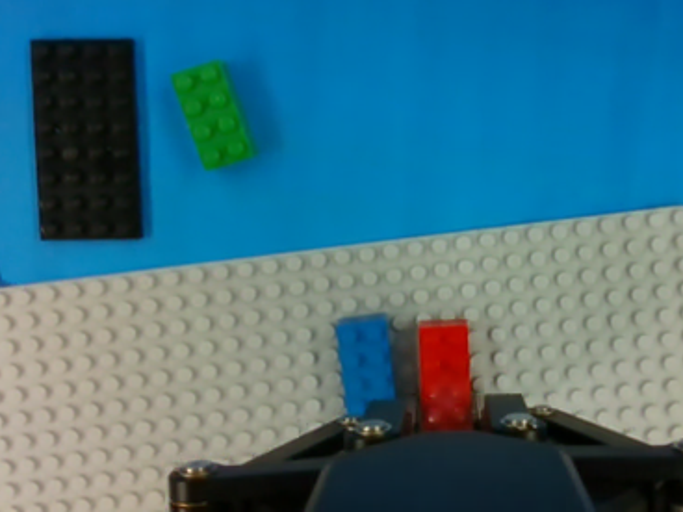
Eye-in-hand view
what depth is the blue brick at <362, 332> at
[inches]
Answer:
10.5 in.
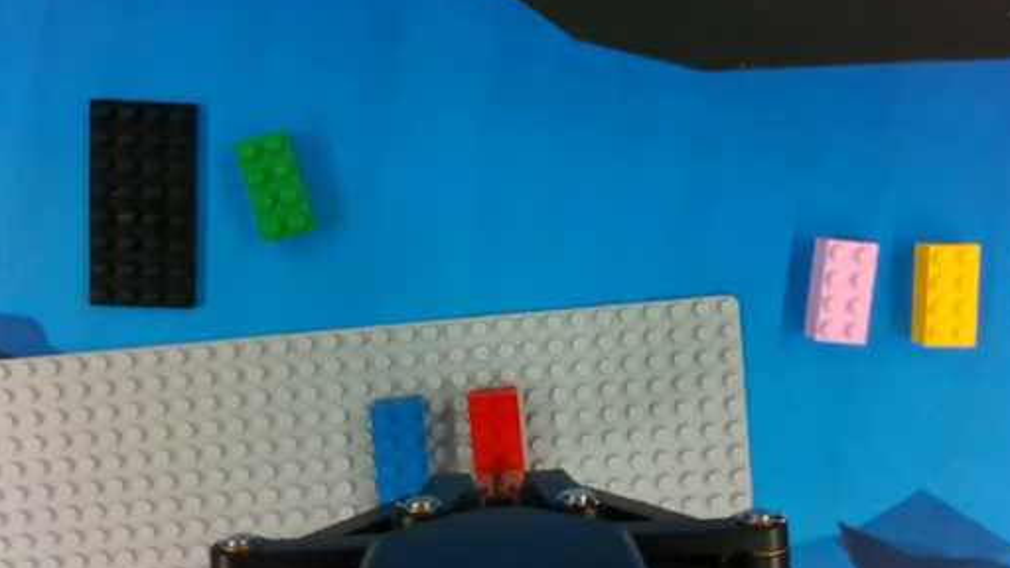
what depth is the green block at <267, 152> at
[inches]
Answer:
10.8 in.
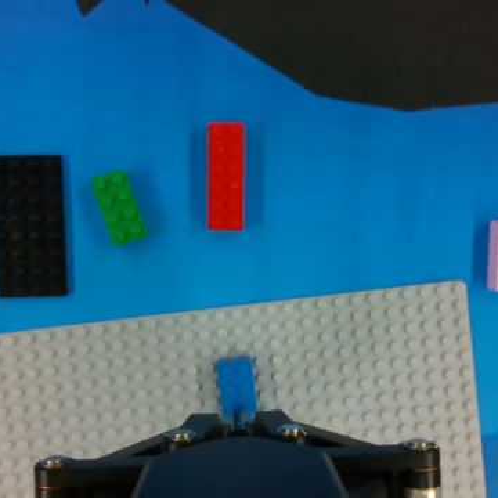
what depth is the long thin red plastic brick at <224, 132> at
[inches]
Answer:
11.0 in.
